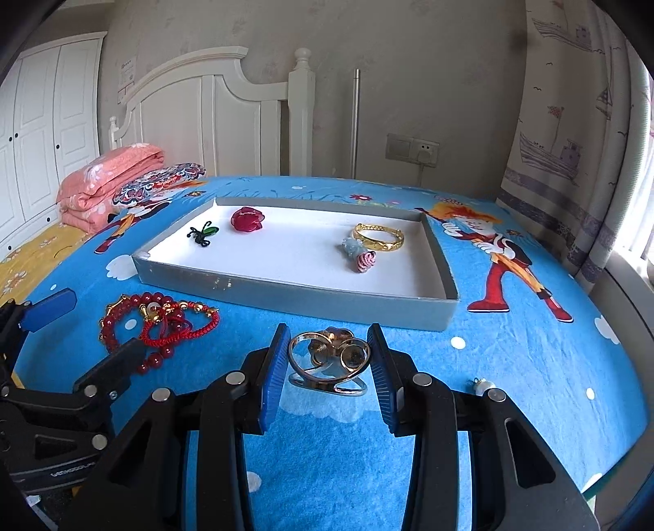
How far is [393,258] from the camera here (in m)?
0.262

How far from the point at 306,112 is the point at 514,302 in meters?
0.822

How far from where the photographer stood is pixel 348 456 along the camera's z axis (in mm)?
105

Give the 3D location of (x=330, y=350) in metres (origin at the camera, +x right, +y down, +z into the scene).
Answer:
(0.001, 0.037, 0.112)

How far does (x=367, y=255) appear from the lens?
22.8 cm

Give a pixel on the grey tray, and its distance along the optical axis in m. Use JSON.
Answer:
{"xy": [294, 292], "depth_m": 0.177}

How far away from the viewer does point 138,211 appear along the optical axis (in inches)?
15.00

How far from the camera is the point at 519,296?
21.6 centimetres

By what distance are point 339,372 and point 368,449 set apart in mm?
52

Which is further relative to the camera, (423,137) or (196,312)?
(423,137)

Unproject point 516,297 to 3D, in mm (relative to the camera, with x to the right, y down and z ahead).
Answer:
(200, 30, 214)

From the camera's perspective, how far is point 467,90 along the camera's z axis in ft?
1.870

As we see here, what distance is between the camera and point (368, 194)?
459mm

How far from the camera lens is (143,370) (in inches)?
5.09

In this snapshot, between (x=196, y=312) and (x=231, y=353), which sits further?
(x=196, y=312)

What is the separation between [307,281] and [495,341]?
0.569ft

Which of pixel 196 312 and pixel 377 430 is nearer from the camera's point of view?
pixel 377 430

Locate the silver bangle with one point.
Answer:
[328,362]

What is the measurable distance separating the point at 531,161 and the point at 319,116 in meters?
0.697
